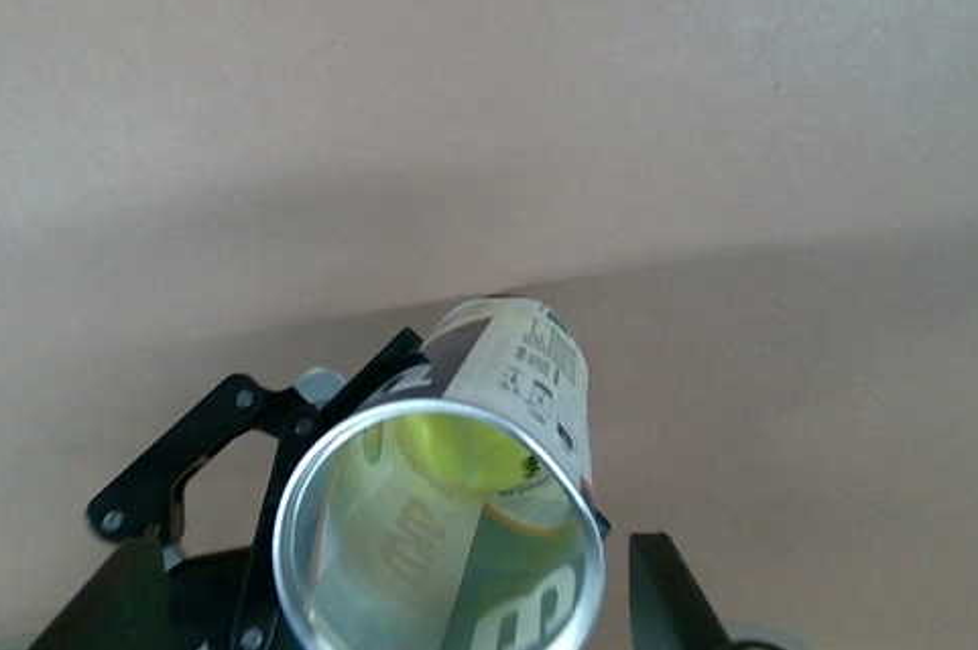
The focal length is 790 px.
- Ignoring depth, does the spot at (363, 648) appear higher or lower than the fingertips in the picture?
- lower
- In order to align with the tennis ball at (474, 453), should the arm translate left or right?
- right
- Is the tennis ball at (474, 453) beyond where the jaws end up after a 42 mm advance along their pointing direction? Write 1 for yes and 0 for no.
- 1
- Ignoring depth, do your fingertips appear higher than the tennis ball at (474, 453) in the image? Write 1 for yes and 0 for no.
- 0
